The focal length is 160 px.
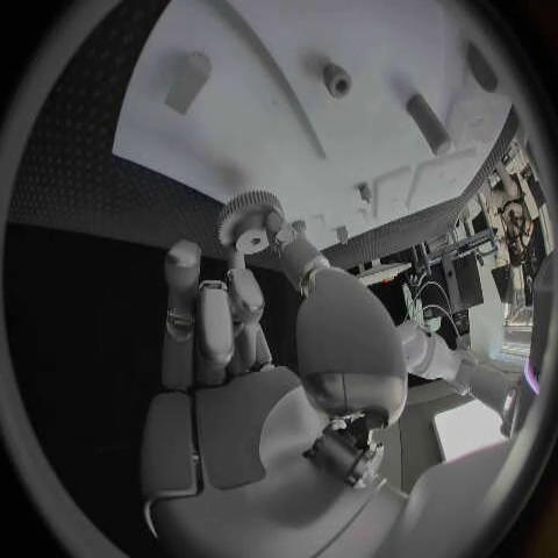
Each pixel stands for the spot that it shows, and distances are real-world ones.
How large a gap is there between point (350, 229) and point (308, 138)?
21.9 centimetres

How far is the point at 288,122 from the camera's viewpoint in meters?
0.09

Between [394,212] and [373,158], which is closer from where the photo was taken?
[373,158]

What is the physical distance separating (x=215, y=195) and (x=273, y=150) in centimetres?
7.3

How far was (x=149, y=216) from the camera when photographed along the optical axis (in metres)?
0.15

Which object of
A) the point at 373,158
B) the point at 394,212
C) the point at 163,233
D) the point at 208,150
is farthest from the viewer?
the point at 394,212

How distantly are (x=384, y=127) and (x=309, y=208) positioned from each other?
5.05 inches

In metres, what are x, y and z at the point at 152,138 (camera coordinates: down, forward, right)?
(-0.080, 0.074, -0.087)

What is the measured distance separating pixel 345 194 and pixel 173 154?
0.19m

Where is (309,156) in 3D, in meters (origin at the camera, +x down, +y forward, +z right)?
(-0.088, 0.123, 0.032)

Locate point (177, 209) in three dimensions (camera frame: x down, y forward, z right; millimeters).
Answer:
(-64, 155, -113)

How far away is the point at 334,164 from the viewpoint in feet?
0.44

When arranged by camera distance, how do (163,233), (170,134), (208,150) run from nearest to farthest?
(170,134), (208,150), (163,233)

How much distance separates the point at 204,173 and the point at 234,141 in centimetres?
4.0

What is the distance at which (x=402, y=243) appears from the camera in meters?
0.45

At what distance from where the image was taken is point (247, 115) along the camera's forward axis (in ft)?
0.27

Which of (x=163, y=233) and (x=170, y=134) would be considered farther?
(x=163, y=233)

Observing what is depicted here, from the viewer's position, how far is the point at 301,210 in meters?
0.21

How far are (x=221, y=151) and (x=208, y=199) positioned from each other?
0.196 ft

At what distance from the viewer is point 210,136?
9.1cm

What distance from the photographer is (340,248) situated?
0.40m

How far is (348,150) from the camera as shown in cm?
10.9
